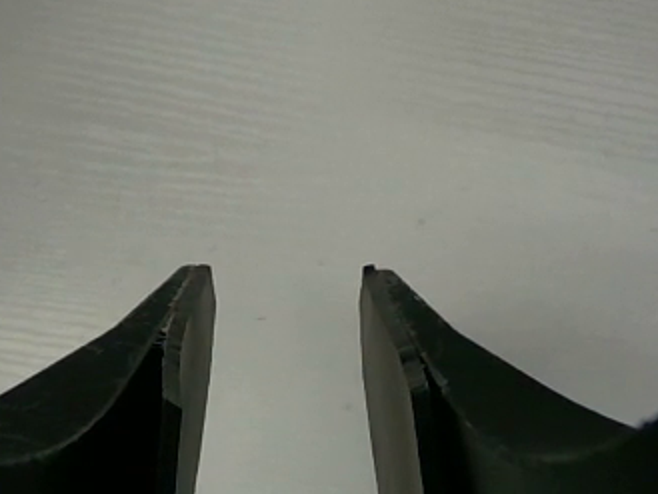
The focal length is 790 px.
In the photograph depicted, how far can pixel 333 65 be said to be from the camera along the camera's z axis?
9.78 inches

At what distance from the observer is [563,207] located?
259 millimetres

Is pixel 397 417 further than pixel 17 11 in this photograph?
No

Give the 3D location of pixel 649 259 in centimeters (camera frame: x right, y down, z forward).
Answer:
(10.4, 0.3, 26.2)

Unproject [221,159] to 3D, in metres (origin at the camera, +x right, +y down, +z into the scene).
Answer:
(-0.035, -0.029, 0.256)

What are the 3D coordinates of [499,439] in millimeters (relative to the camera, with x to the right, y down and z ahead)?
(14, 16, 70)

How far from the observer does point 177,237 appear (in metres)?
0.26

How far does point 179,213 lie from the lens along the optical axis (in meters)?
0.26

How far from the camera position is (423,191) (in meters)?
0.26

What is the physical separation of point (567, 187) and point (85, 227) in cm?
15.9

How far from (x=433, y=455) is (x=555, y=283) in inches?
7.69

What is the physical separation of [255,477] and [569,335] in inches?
4.63

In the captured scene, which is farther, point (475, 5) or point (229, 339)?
point (229, 339)

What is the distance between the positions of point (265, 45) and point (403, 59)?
0.04 m

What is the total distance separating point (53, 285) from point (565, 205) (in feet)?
0.56

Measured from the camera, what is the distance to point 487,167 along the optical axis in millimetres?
256

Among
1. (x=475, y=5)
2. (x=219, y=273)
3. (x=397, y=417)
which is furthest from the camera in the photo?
(x=219, y=273)

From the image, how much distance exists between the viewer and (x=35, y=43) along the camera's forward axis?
0.25 meters

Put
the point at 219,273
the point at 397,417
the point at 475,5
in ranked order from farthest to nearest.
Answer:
the point at 219,273, the point at 475,5, the point at 397,417

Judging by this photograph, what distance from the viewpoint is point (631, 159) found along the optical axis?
0.836 feet

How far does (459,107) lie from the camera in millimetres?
251

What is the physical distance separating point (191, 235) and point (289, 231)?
33 millimetres
